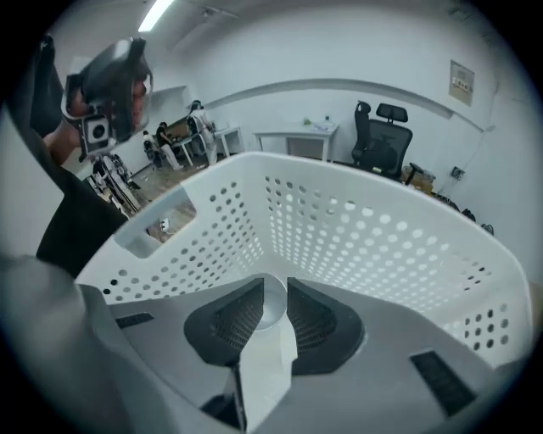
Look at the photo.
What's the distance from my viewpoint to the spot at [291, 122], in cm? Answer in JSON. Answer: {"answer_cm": 195.2}
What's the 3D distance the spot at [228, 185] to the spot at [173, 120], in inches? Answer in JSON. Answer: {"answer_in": 200.3}
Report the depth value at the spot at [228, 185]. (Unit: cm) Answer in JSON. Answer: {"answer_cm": 15.4}
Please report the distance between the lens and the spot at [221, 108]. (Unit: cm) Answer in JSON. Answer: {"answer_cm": 232.6}
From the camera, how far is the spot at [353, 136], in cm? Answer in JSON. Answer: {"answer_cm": 167.7}
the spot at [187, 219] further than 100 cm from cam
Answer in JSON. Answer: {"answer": true}
